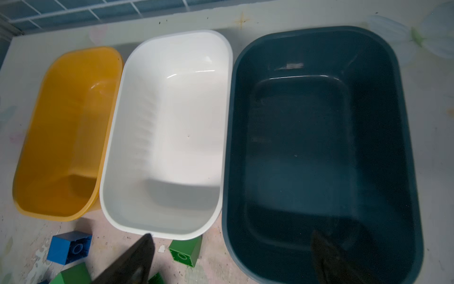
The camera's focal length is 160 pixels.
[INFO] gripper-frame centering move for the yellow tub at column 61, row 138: left: 29.9 cm and down: 2.6 cm
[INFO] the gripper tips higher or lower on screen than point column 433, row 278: higher
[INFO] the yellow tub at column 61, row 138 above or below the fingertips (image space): above
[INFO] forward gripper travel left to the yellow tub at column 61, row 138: 20.3 cm
